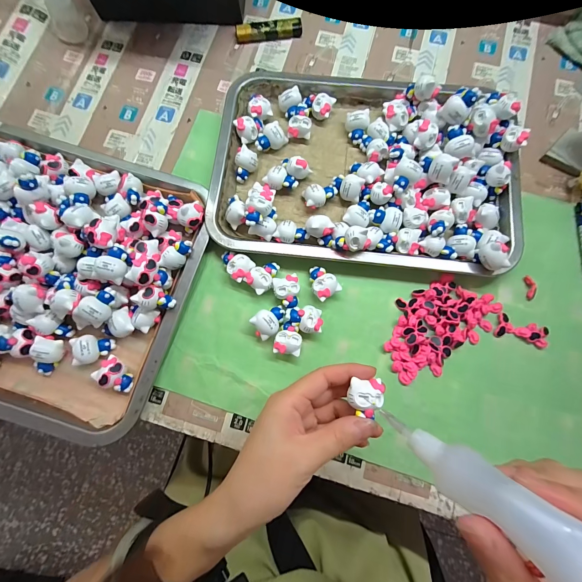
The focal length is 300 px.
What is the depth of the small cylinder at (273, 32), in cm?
35.8
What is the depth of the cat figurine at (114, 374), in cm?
27.3
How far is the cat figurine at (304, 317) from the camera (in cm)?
28.2
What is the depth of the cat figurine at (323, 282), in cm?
29.1
